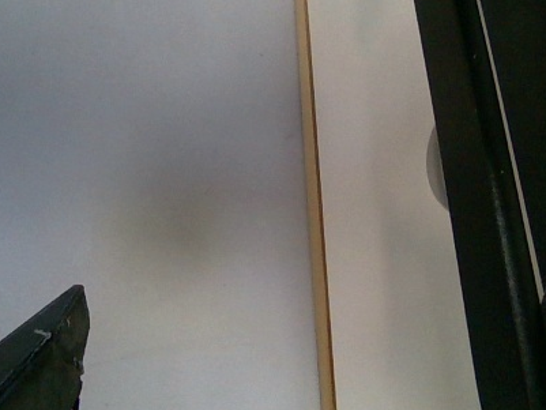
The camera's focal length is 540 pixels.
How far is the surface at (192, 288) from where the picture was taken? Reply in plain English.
From where the picture was taken, the surface at (192, 288) is about 0.245m away.
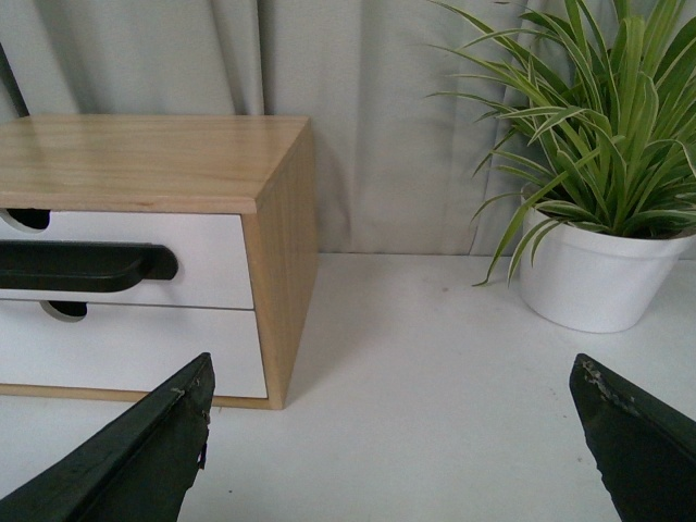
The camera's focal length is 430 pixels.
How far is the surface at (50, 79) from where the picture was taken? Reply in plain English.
From where the picture was taken, the surface at (50, 79) is about 0.503m away.
